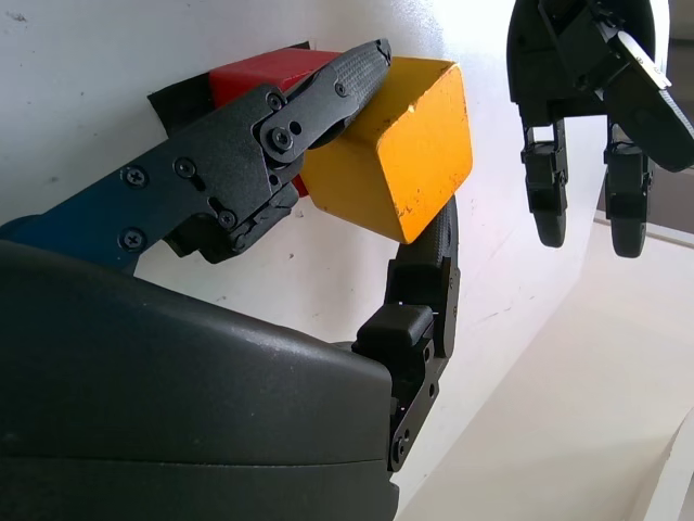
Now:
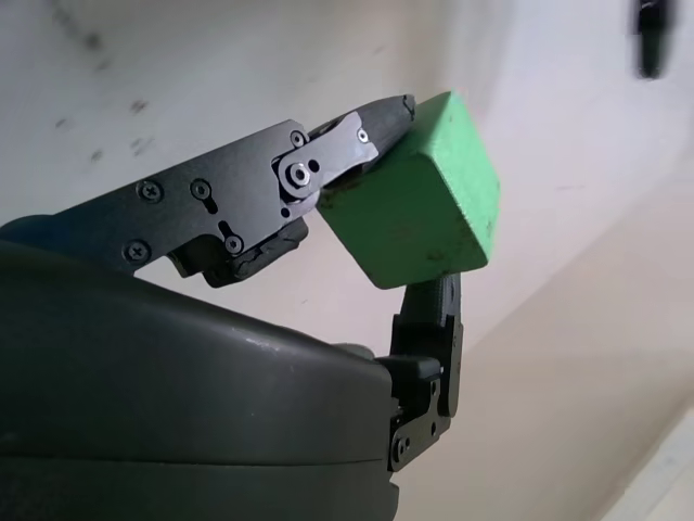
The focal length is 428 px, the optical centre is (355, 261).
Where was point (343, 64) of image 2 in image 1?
[255, 267]
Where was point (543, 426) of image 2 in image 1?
out of view
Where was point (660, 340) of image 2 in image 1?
[599, 449]
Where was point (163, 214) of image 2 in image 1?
on the gripper
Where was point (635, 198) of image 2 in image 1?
[551, 303]
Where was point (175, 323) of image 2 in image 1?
on the gripper
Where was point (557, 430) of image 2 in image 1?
out of view
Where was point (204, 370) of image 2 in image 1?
on the gripper
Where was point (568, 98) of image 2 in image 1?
[480, 241]
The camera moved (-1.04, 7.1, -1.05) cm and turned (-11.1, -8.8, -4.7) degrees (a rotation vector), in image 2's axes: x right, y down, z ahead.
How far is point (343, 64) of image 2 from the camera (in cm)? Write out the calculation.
Same point in image 1: (255, 267)
Lens distortion: small
With the camera's turn undone = (255, 267) rotated by (11.1, 8.8, 4.7) degrees = (325, 178)
Parallax in y = 178 − 64 = 114 px
Pixels from centre = 178 − 261 = -83 px
Depth = (focal length × move down − pixels from centre × move ahead) ÷ parallax = (428 × 7.1 − (-83) × (-1.05)) ÷ 114 = (3038.8 − 87.15) ÷ 114 = 2951.65 ÷ 114 = 25.9 cm
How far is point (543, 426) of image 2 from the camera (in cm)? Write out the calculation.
Same point in image 1: out of view, so can't triangulate
Depth by eye ≈ 54.6 cm
